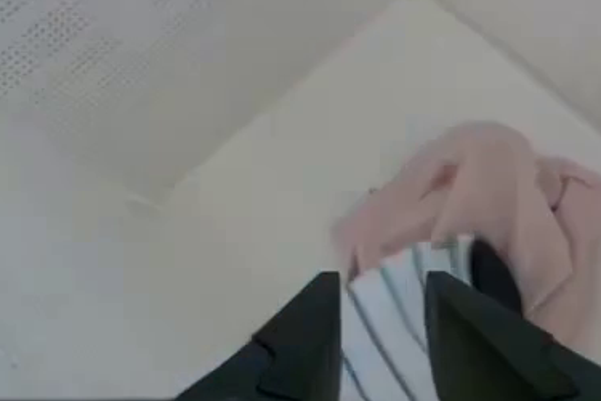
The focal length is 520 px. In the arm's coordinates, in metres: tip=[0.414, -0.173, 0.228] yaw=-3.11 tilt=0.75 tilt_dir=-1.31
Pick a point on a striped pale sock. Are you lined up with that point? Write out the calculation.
Striped pale sock: at (385, 332)
Spot straight below the gripper: (426, 359)
Offset right in the picture ≈ -0.019 m
Offset up in the picture ≈ 0.012 m
Picture right, in the arm's axes = (cos(yaw), sin(yaw)) = (cos(-3.11), sin(-3.11)) = (-1.000, -0.032)
Picture up, in the arm's axes = (-sin(yaw), cos(yaw)) = (0.032, -1.000)
Move = offset right × picture right + offset up × picture up = -0.019 × (-1.000, -0.032) + 0.012 × (0.032, -1.000) = (0.019, -0.011) m
New position = tip + move = (0.414, -0.173) + (0.019, -0.011) = (0.433, -0.184) m
Length of the move = √(0.019² + (-0.011)²) = 0.022 m
Lined up (within 0.02 m)? 0.022 ≥ 0.02, so no
